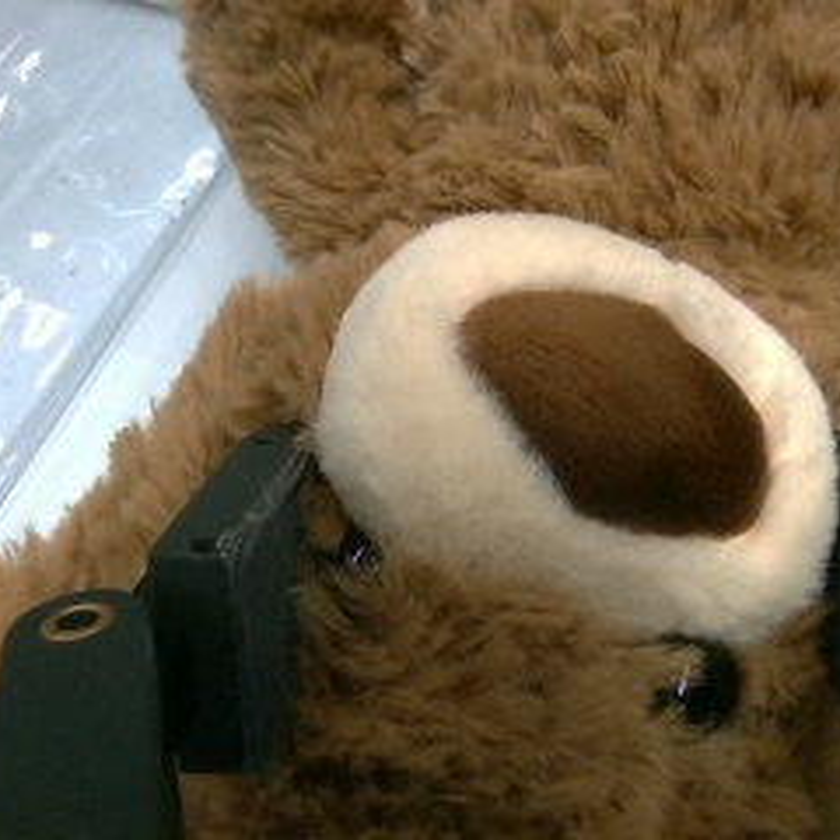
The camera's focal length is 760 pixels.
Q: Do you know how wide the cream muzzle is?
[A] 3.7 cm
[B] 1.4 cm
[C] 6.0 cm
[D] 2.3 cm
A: [C] 6.0 cm
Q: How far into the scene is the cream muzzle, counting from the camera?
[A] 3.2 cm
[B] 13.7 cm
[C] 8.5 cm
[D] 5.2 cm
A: [C] 8.5 cm
